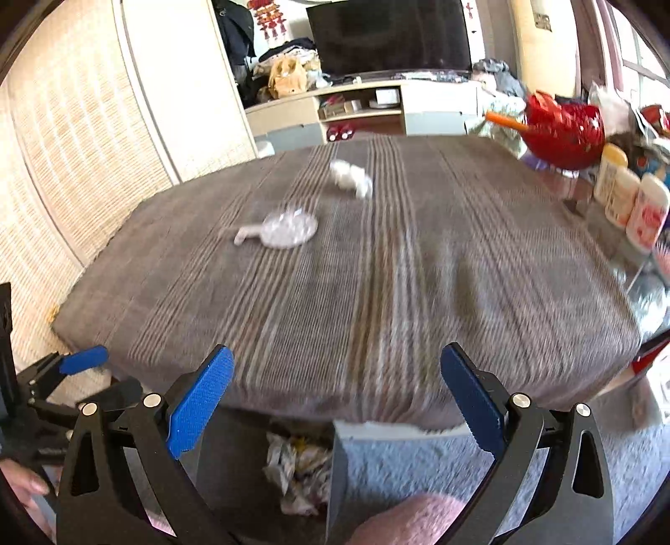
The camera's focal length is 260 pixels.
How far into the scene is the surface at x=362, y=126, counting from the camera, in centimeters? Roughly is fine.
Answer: Approx. 146 cm.
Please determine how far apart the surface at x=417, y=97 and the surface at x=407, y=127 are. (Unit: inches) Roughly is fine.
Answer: Approx. 8 in.
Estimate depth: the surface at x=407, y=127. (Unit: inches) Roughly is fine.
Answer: Approx. 51 in.
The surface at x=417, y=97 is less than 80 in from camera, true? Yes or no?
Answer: Yes.
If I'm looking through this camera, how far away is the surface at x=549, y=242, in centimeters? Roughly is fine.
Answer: Approx. 20 cm.
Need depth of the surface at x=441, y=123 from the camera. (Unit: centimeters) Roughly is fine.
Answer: Approx. 122 cm.
